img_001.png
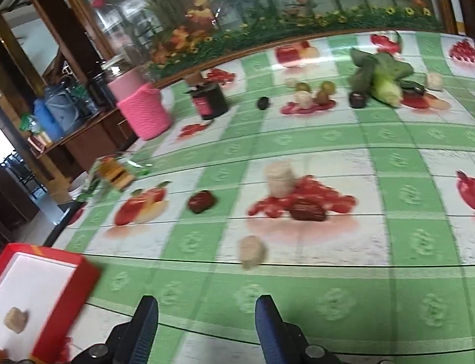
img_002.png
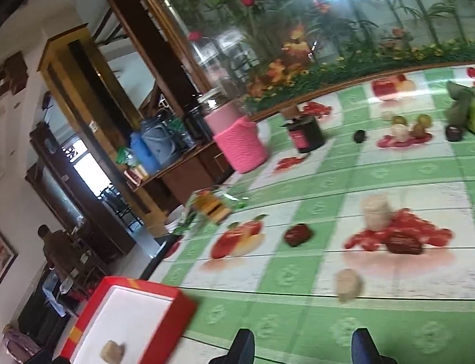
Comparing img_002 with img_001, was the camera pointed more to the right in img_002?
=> no
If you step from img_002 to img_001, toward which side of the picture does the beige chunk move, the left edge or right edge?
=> left edge
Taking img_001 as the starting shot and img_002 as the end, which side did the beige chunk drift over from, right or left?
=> left
